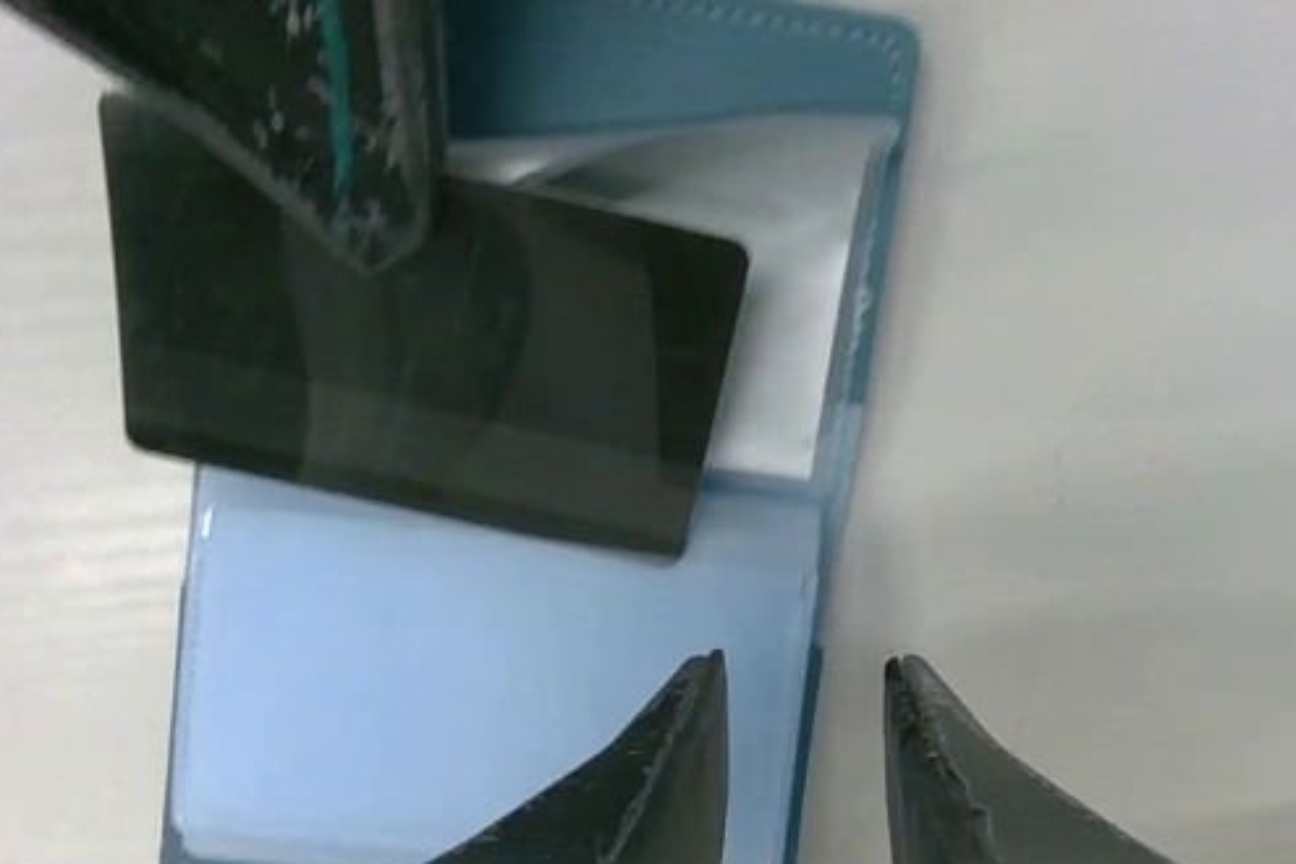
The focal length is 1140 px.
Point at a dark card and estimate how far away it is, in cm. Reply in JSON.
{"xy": [483, 380], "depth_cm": 16.9}
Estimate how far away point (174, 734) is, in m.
0.180
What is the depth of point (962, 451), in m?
0.196
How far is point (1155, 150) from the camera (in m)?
0.187
